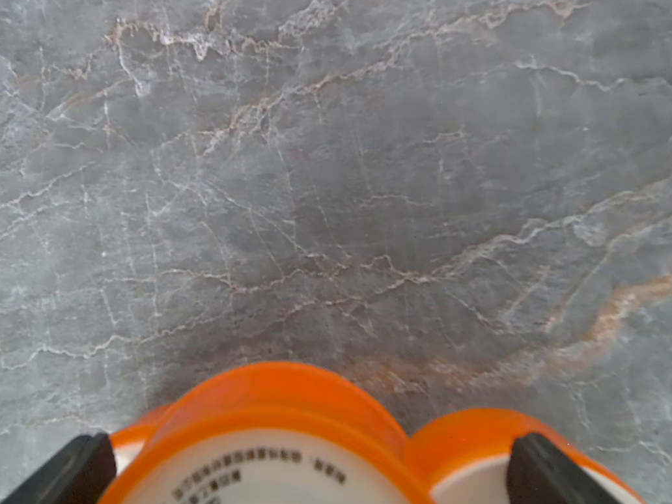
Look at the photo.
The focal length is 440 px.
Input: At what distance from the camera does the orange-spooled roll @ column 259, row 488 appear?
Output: 80 mm
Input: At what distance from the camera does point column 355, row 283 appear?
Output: 150 mm
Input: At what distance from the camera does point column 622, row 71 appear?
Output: 146 mm
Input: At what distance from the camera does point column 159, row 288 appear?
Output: 152 mm
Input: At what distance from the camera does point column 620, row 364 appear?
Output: 149 mm
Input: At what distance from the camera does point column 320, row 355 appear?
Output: 151 mm
